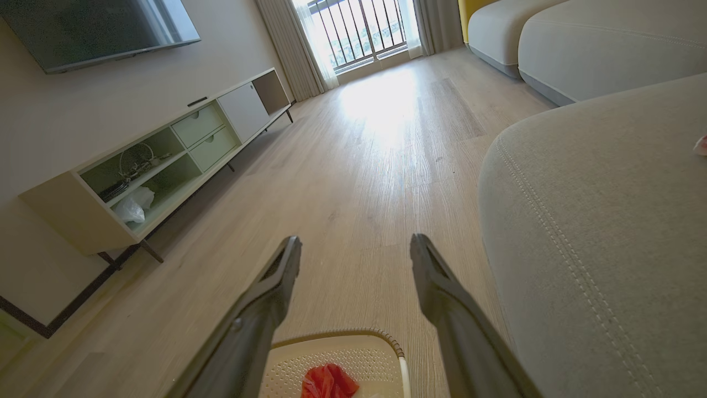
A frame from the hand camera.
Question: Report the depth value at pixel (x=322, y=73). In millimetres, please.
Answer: Looks like 3304 millimetres.

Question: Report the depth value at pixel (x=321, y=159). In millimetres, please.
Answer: Looks like 1580 millimetres.

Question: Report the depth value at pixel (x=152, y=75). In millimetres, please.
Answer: Looks like 1687 millimetres.

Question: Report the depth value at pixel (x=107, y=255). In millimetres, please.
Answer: Looks like 1346 millimetres.

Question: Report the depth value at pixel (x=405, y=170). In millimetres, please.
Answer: Looks like 1141 millimetres.

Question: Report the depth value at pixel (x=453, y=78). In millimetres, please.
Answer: Looks like 1971 millimetres.

